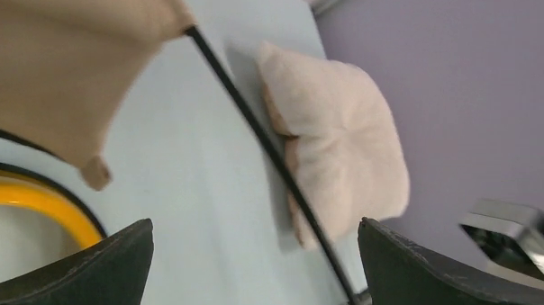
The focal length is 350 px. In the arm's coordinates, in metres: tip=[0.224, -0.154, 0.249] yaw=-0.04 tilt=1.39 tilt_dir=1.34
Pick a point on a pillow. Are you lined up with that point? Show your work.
Pillow: pixel (344, 156)
Where the gripper would land if lowered vertically: (53, 288)
Error right in the image ~ 0.348 m
Error up in the image ~ 0.228 m
Image right, in the arm's axes = (cos(yaw), sin(yaw)) = (cos(-0.04), sin(-0.04)) = (0.999, -0.040)
Image up, in the arm's axes = (-sin(yaw), cos(yaw)) = (0.040, 0.999)
Move = error right * image right + error up * image up = 0.348 * (0.999, -0.040) + 0.228 * (0.040, 0.999) = (0.357, 0.214) m
Goal = tip + move = (0.224, -0.154) + (0.357, 0.214) = (0.581, 0.060) m
Distance to move = sqrt(0.357**2 + 0.214**2) = 0.416 m
Lined up (within 0.02 m)? 0.416 >= 0.02, so no
